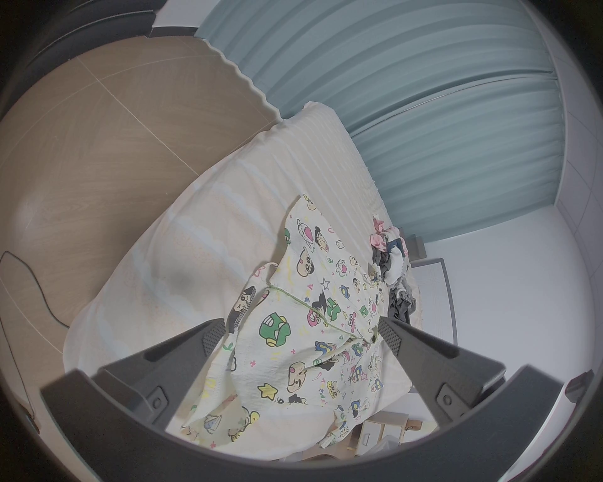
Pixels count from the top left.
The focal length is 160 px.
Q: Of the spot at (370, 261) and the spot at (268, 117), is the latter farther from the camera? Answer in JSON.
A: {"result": true}
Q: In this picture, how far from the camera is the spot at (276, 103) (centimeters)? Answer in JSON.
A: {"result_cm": 112.6}
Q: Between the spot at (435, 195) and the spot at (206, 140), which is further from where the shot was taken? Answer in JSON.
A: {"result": "spot at (435, 195)"}
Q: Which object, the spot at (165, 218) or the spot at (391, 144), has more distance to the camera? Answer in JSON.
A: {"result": "spot at (391, 144)"}
